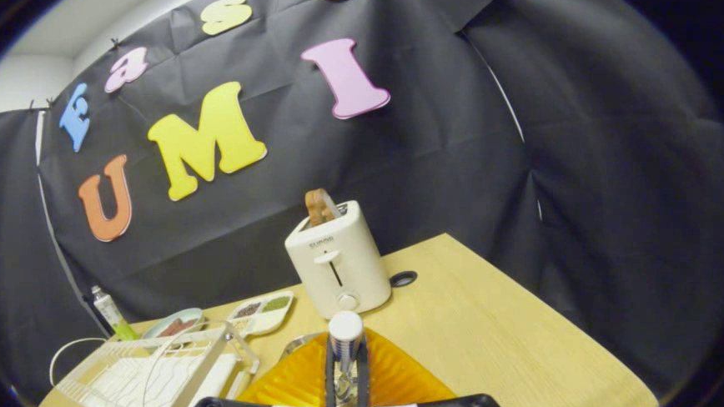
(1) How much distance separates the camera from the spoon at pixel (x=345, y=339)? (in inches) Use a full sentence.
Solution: The spoon at pixel (x=345, y=339) lies at roughly 3.8 inches from the camera.
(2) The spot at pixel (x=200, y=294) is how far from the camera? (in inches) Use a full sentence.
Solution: The distance from the camera to the spot at pixel (x=200, y=294) is 26.1 inches.
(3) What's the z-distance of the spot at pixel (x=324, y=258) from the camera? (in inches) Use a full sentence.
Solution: The depth of the spot at pixel (x=324, y=258) is 13.4 inches.
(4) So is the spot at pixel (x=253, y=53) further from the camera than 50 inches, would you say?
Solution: no
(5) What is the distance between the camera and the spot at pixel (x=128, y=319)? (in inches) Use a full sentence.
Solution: Relative to the camera, the spot at pixel (x=128, y=319) sits at a depth of 24.8 inches.
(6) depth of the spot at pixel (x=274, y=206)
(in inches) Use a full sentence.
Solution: The depth at the spot at pixel (x=274, y=206) is 26.7 inches.
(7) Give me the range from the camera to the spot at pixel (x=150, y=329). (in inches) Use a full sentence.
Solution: From the look of it, the spot at pixel (x=150, y=329) is 17.6 inches from the camera.
